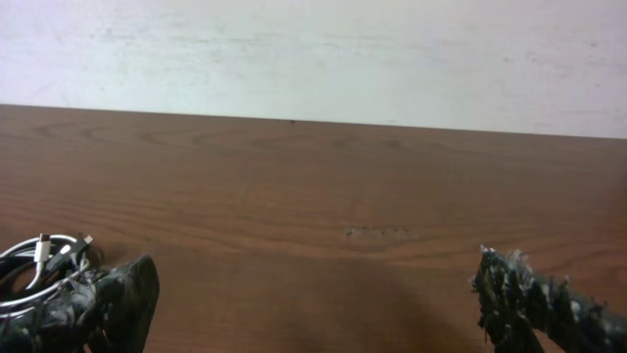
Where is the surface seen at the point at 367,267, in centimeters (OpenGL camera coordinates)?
(5.6, -9.1, -31.3)

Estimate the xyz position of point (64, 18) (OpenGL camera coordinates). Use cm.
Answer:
(-42.5, 27.0, -54.3)

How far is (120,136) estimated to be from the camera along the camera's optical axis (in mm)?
534

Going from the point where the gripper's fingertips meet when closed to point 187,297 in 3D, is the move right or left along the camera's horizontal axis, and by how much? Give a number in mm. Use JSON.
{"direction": "left", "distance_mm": 108}

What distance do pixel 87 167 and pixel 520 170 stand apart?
25.15 inches

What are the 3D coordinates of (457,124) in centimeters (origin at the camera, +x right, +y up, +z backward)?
(26.4, 9.2, -57.2)

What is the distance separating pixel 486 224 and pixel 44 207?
52.4cm

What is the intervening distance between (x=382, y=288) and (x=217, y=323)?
0.481 feet

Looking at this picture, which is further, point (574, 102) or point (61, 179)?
point (574, 102)

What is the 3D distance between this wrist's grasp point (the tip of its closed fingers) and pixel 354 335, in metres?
0.19

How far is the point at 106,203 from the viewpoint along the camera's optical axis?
384 mm

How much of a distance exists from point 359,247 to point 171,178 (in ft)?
0.88

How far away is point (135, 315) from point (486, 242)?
356mm

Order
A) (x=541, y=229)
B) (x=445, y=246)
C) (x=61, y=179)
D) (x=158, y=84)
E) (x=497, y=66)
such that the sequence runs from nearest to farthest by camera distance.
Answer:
(x=445, y=246) → (x=541, y=229) → (x=61, y=179) → (x=497, y=66) → (x=158, y=84)

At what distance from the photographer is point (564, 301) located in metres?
0.07

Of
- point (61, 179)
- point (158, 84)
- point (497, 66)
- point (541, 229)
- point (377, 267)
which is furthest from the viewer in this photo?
point (158, 84)

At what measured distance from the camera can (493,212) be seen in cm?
39.0

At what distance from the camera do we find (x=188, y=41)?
1.779 feet

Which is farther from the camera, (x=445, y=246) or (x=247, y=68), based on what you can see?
(x=247, y=68)

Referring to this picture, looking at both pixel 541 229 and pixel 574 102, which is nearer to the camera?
pixel 541 229

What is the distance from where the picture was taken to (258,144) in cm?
52.2

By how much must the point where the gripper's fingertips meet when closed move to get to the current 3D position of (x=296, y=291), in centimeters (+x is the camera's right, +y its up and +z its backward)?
(-1.3, -7.0, -19.2)

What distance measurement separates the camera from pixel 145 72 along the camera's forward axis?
576mm

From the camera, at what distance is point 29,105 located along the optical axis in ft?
2.09

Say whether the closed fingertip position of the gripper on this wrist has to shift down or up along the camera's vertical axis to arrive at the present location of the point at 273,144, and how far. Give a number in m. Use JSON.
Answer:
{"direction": "up", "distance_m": 0.085}

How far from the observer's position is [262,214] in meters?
0.38

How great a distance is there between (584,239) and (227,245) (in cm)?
39.3
